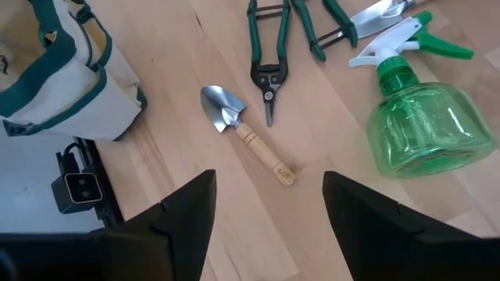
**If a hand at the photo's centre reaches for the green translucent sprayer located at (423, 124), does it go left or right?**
Right

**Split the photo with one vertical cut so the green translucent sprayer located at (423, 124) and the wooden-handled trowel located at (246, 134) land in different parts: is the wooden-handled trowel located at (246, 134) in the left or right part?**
Left

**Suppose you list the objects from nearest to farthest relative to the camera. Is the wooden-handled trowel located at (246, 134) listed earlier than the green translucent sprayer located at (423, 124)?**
No

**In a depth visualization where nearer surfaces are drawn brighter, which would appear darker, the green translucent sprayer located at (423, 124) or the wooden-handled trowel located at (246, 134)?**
The wooden-handled trowel

